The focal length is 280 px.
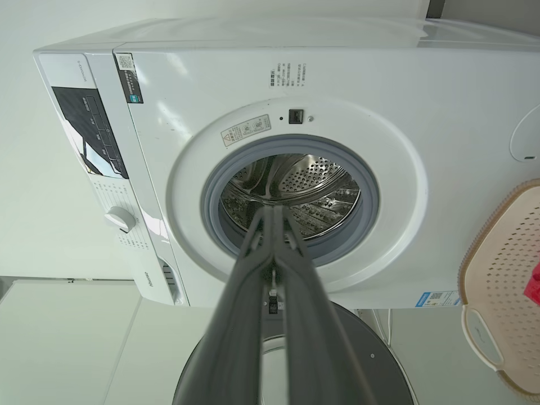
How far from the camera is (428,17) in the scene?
0.83 metres

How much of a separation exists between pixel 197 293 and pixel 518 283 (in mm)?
689

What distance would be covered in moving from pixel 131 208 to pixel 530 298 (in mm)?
746

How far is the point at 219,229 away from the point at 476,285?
524mm

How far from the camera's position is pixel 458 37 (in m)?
0.41

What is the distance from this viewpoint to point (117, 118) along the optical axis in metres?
0.41

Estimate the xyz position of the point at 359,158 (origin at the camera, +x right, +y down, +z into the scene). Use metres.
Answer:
(0.151, -0.076, 0.473)

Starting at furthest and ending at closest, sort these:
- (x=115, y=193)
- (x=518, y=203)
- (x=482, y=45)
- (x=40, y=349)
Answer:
(x=40, y=349) > (x=115, y=193) > (x=518, y=203) > (x=482, y=45)

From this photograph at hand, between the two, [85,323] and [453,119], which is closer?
[453,119]

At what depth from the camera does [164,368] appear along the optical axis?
1.32 metres

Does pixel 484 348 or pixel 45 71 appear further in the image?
pixel 484 348

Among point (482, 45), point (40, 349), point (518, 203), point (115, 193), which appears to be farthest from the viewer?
point (40, 349)

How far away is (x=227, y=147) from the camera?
456mm

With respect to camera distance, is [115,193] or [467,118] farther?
[115,193]

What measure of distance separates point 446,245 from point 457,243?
0.070ft

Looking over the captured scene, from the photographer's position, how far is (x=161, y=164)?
0.46 metres

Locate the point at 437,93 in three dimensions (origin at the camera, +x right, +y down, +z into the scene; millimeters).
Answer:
(235, -153, 384)

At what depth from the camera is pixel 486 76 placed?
0.37 m

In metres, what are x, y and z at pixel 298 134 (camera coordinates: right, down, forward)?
(0.045, -0.110, 0.446)

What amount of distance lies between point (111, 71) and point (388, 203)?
505 mm

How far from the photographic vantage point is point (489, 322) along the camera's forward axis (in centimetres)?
49.7

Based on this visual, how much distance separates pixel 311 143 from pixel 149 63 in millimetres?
260

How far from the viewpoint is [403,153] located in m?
0.46
